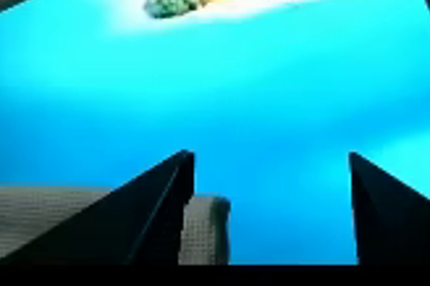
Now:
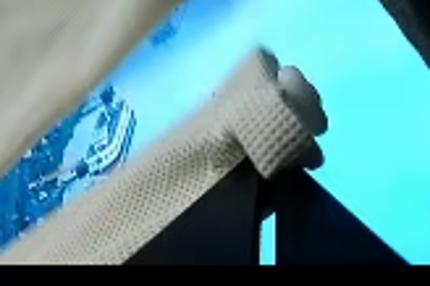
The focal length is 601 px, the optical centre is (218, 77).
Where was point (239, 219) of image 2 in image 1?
on the gripper
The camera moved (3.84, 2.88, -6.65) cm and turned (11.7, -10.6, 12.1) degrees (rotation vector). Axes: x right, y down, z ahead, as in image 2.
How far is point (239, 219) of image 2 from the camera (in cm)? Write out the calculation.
Same point in image 1: it moves with the camera, so can't triangulate
Depth by eye ≈ 12.2 cm
